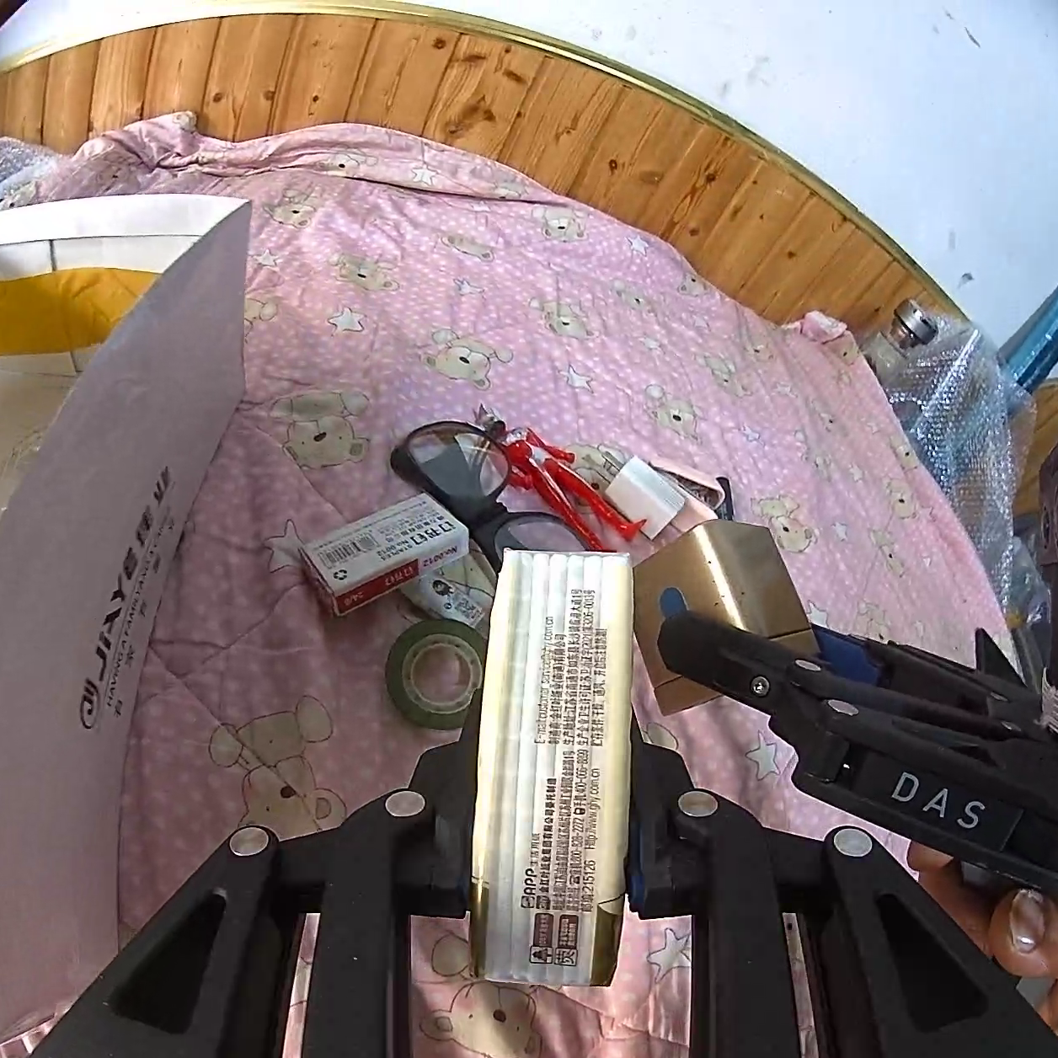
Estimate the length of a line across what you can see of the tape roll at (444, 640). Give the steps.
Physical size ≈ 4.7 cm
Edge pixels: (427, 728), (441, 619)
Size in pixels = √((441 - 427)² + (728 - 619)²) = 110 px
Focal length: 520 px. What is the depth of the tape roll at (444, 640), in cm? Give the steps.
Distance from the camera = focal length · physical size / size in pixels = 520 · 4.7 / 110 = 22.2 cm
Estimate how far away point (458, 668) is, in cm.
22.6
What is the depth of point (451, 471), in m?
0.266
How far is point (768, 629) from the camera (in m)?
0.149
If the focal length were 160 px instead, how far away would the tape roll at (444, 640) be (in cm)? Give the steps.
Distance from the camera = focal length · physical size / size in pixels = 160 · 4.7 / 110 = 6.8 cm
